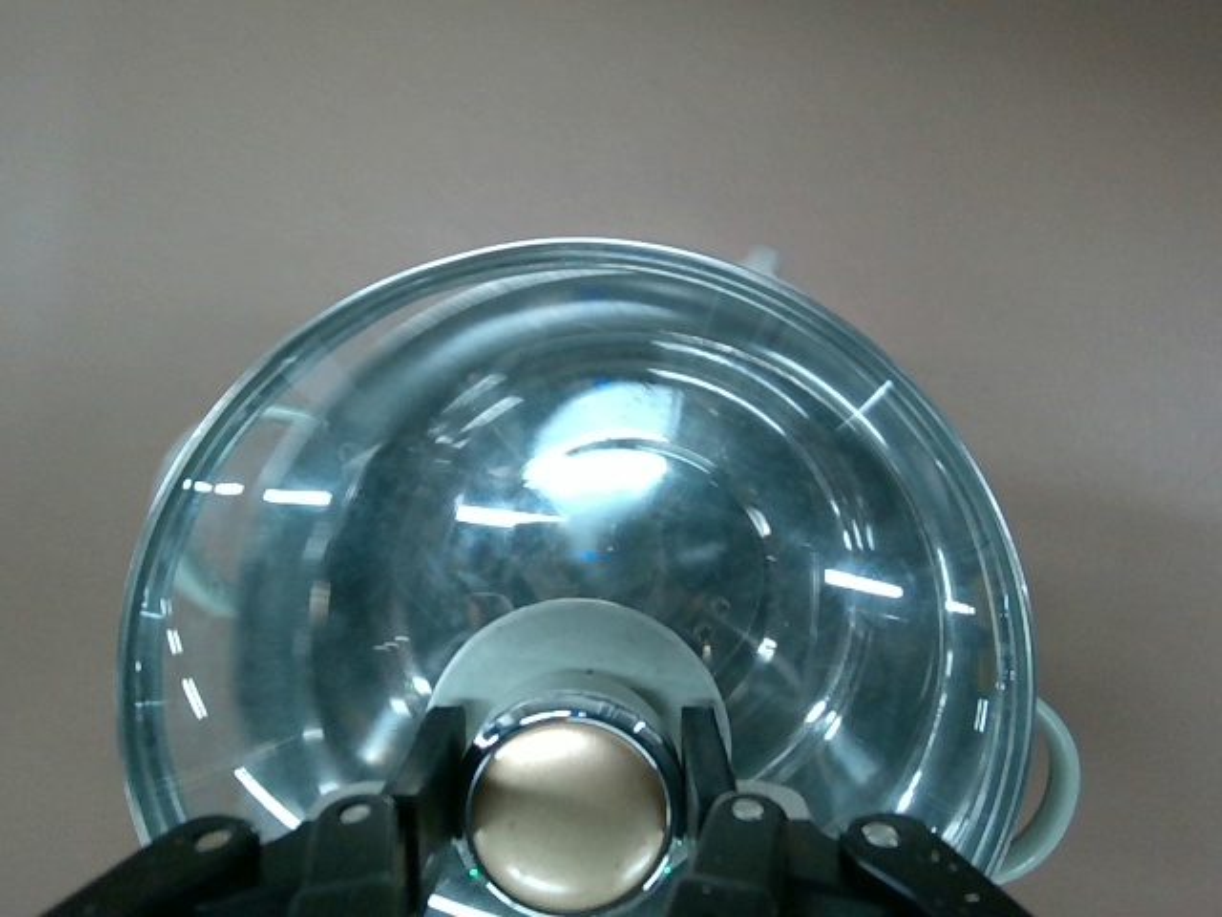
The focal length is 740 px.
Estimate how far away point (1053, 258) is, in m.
0.350
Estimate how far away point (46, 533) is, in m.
0.351
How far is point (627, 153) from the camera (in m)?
0.345
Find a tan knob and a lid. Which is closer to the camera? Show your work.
Tan knob: at (569, 812), depth ~ 14.2 cm
Lid: at (634, 425), depth ~ 24.1 cm
Depths: 14.2 < 24.1
Closer: tan knob
